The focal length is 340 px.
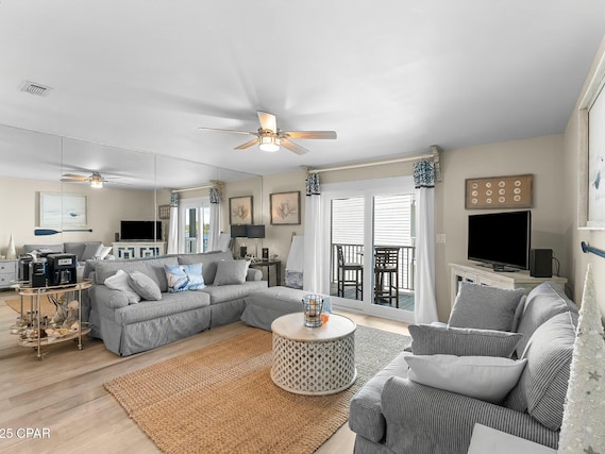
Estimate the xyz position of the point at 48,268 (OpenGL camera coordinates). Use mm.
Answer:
(-2501, -409, -3481)

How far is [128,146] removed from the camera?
4.36 metres

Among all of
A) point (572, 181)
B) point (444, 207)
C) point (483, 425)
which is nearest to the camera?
point (483, 425)

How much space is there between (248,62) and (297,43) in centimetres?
39

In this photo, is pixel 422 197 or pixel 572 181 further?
pixel 422 197

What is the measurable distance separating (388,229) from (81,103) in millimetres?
3885

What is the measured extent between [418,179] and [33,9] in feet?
12.9

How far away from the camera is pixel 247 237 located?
19.8ft

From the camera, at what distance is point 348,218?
5447mm

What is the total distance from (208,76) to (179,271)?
2.66 m

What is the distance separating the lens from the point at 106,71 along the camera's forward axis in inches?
94.9

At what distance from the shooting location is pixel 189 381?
2875mm

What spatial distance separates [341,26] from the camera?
188cm

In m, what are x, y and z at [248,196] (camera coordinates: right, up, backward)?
(-0.97, 0.56, -6.27)

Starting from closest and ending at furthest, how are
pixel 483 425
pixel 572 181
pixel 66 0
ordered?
pixel 483 425 < pixel 66 0 < pixel 572 181

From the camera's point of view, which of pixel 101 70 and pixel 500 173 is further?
pixel 500 173

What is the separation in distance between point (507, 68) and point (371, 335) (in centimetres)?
296

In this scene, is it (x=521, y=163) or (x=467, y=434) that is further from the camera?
(x=521, y=163)

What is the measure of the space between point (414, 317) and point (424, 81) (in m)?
3.12

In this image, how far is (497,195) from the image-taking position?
3.93m

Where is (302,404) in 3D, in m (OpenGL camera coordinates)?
(0.00, -1.29, -2.50)

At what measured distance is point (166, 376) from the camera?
9.71 ft

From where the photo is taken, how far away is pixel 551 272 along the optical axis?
290 cm
